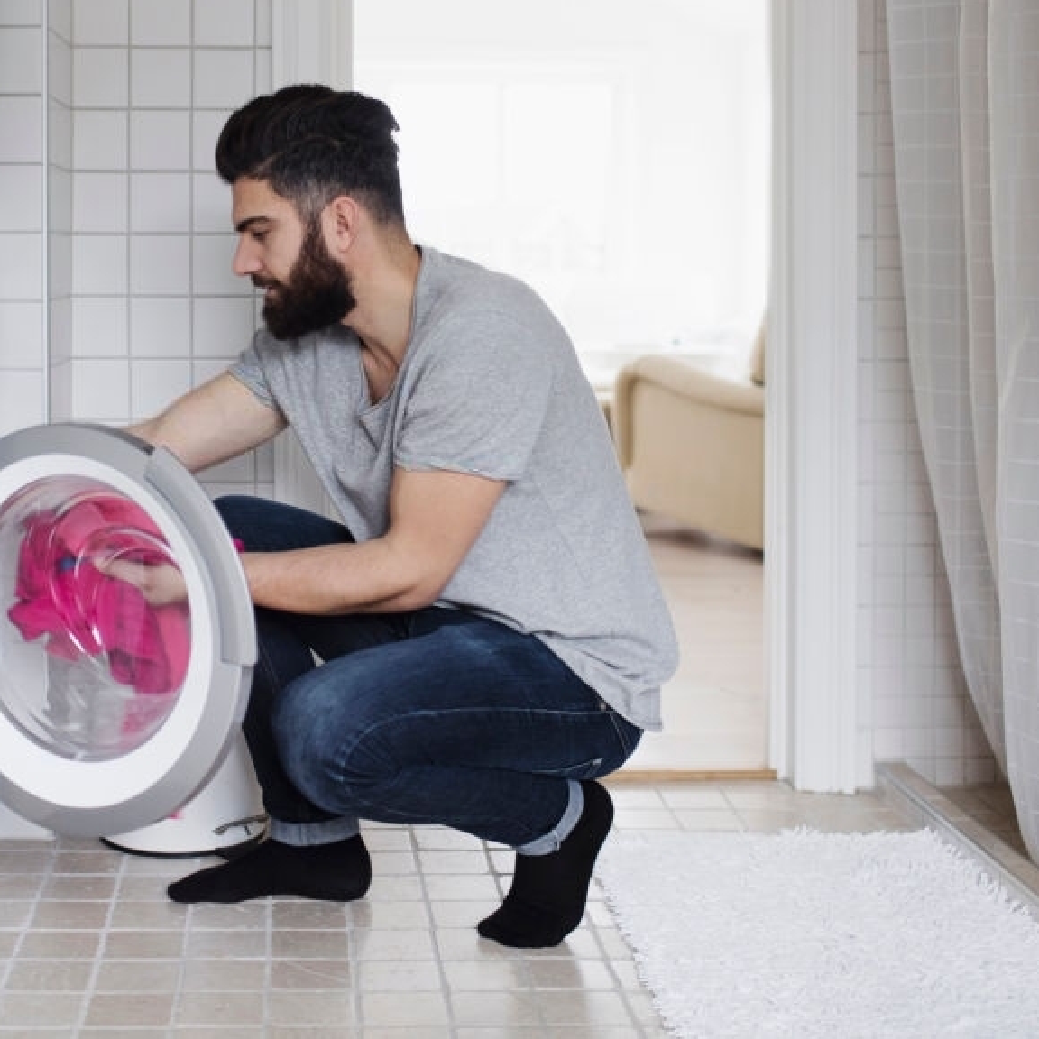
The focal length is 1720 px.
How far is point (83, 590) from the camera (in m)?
2.09
